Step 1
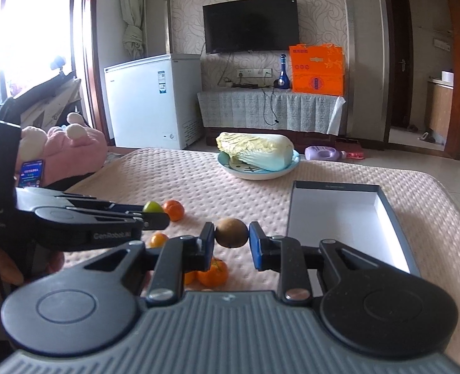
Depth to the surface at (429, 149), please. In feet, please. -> 6
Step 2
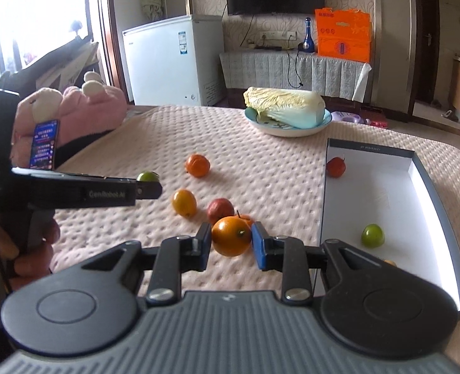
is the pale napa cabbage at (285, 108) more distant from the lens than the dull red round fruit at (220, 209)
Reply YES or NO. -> YES
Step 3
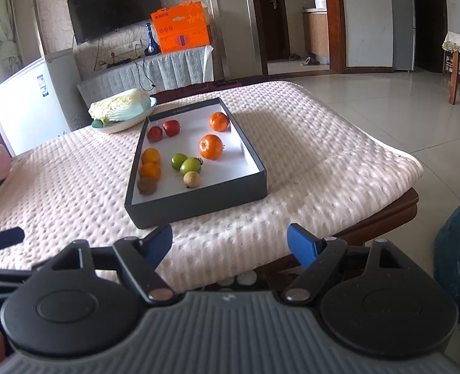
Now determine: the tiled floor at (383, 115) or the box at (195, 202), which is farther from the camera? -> tiled floor
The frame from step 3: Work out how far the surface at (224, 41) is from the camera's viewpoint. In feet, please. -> 6
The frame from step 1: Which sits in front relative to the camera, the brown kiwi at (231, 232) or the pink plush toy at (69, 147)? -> brown kiwi
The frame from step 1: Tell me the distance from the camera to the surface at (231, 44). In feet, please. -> 6
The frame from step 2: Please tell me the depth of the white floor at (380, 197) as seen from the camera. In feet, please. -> 1
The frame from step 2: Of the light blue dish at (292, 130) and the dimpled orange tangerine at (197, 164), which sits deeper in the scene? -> light blue dish
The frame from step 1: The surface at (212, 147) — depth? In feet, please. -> 7
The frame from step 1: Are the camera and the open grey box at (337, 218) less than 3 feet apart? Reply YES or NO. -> YES
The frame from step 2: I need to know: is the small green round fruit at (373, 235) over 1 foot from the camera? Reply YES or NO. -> NO
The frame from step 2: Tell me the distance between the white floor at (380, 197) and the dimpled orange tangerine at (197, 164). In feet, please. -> 1
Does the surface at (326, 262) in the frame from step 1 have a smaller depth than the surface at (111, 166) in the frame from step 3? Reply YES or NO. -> YES
